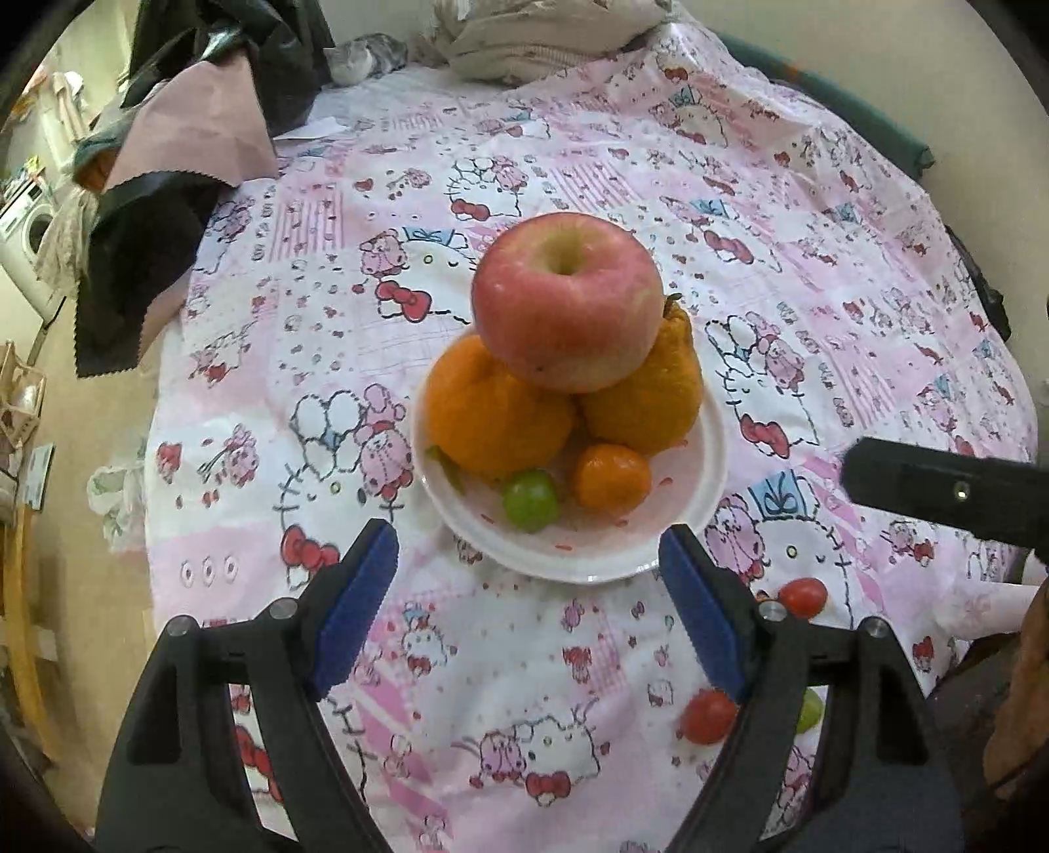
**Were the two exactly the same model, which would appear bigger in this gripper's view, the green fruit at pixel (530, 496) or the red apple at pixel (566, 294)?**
The red apple.

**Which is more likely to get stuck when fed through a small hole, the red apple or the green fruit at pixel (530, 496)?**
The red apple.

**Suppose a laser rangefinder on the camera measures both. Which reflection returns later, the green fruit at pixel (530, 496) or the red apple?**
The green fruit.

